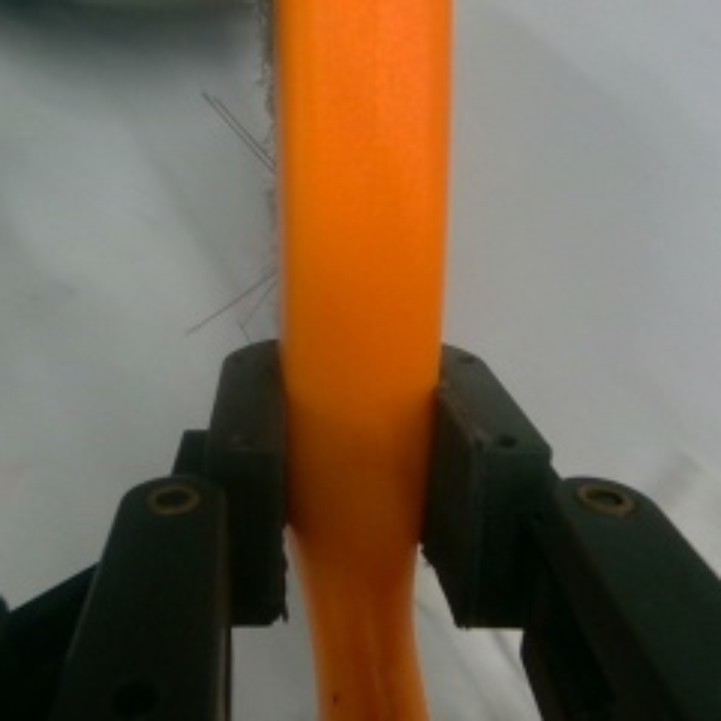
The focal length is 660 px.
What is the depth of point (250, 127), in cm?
19.3
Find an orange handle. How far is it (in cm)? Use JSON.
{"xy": [358, 49], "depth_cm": 7.9}
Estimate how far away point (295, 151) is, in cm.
8.3
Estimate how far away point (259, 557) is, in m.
0.079
